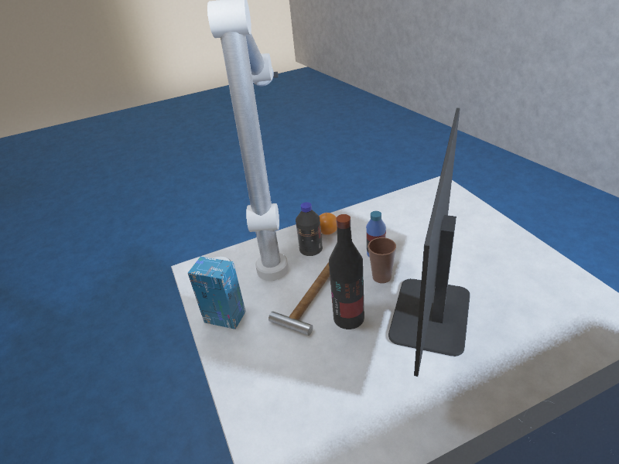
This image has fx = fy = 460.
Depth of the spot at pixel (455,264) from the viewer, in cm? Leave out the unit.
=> 124.7
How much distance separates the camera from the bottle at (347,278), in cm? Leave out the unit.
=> 100.1
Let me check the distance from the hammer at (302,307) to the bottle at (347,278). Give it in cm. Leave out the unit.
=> 19.1
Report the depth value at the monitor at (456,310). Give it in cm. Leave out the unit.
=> 110.4
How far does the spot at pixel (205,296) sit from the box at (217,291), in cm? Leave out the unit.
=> 4.6
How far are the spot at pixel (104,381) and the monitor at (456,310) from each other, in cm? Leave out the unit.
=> 179.8
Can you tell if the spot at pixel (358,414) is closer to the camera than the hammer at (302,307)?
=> yes
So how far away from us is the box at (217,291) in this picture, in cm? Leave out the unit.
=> 106.3
